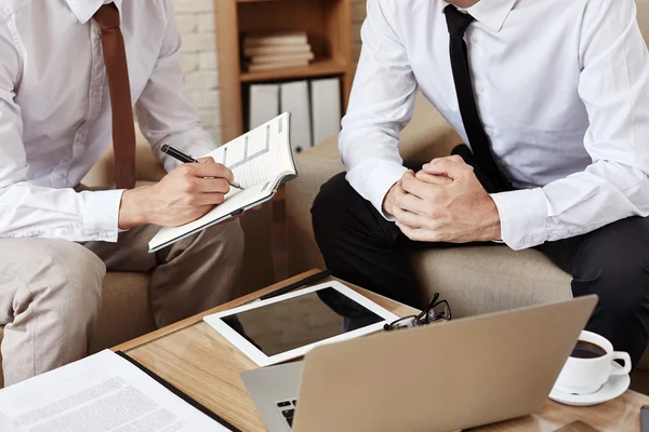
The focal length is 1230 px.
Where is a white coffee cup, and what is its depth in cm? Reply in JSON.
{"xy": [592, 367], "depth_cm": 130.9}
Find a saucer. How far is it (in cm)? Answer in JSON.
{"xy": [598, 395], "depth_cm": 132.1}
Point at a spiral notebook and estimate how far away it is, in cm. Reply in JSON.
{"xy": [249, 171], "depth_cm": 163.6}
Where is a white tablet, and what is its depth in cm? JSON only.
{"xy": [299, 321], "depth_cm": 152.4}
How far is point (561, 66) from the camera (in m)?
1.684
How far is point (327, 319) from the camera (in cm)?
152.9
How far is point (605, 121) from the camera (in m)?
1.627
